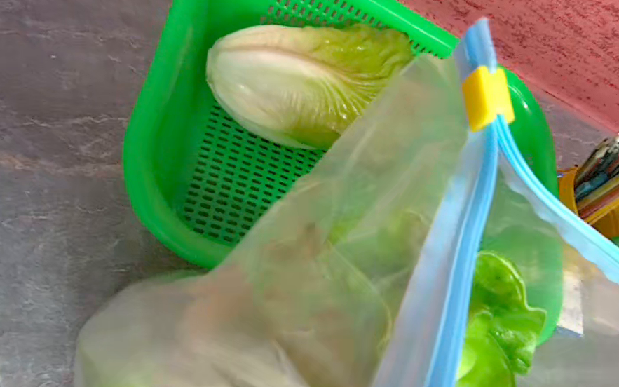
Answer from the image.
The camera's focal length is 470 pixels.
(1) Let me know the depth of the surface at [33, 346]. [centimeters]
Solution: 32.5 cm from the camera.
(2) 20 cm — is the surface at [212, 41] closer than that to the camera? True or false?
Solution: false
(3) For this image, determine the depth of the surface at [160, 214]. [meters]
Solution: 0.287 m, roughly.
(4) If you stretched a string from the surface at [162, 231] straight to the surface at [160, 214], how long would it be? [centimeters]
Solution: roughly 0.9 cm
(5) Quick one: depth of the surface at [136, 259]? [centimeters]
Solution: 36.7 cm, roughly.
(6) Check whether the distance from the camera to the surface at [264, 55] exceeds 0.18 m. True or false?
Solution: true
